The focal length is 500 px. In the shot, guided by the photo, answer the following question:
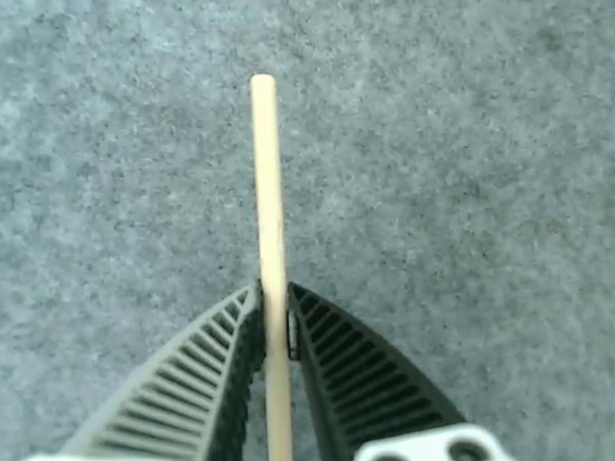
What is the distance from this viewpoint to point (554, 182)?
0.513 feet

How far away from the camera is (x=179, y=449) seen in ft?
0.262

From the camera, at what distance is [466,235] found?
5.75 inches

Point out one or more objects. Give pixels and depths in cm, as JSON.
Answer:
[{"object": "single chopstick", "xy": [268, 191], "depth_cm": 13.3}]

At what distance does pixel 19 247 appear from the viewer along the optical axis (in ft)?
0.434

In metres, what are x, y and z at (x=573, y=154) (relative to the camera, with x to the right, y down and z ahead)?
(0.086, -0.024, 0.159)

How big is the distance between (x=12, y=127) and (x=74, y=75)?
2.1cm

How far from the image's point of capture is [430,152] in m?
0.150

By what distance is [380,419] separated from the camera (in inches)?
3.34

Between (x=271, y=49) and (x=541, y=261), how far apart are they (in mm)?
104

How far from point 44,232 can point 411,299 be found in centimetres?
10.0

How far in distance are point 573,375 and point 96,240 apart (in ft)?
0.475

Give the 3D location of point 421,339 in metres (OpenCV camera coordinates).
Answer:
(0.033, 0.031, 0.141)

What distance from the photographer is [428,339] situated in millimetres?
141

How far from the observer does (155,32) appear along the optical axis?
0.141 m
